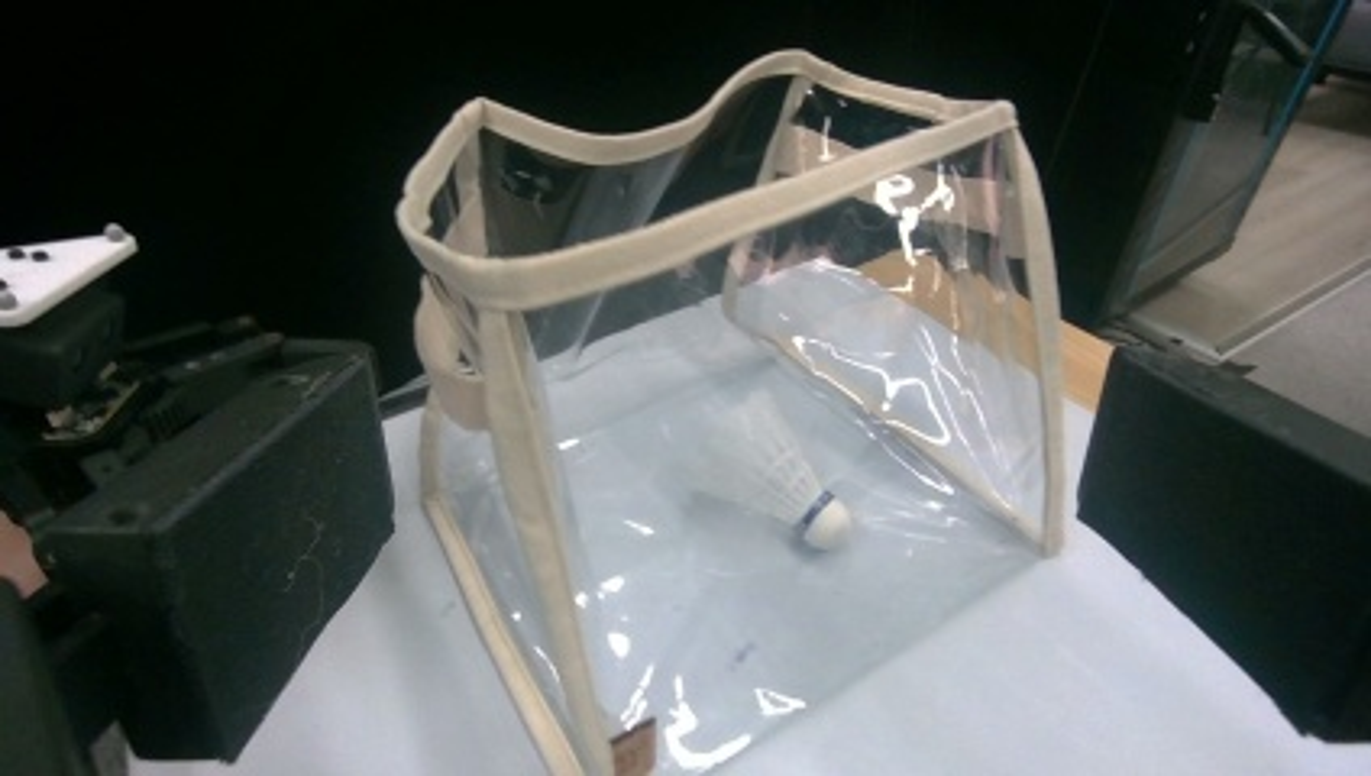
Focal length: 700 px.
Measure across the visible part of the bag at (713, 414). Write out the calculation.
True size: about 29.9 cm
Edge pixels: (425, 441), (1060, 382)
Apparent size = sqrt((1060 - 425)^2 + (441 - 382)^2) = 638 px
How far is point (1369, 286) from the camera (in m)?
1.736
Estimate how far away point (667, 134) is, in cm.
27.8
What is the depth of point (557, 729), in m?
0.276
